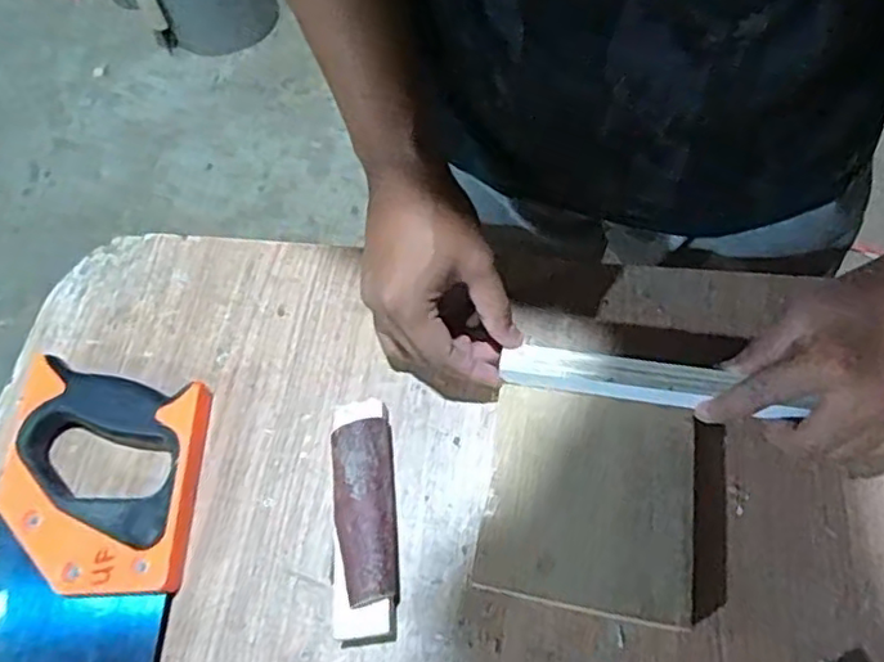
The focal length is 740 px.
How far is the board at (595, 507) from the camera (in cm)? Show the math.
Edge pixels: (477, 534), (693, 568)
True span ≈ 12.8 cm
Span in pixels = sqrt((693 - 477)^2 + (568 - 534)^2) = 219 px
Distance from the camera = focal length * true span / span in pixels = 740 * 12.8 / 219 = 43.3 cm
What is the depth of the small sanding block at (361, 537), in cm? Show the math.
Edge pixels: (364, 400), (365, 644)
True span ≈ 14.2 cm
Span in pixels = sqrt((365 - 364)^2 + (644 - 400)^2) = 244 px
Distance from the camera = focal length * true span / span in pixels = 740 * 14.2 / 244 = 43.1 cm
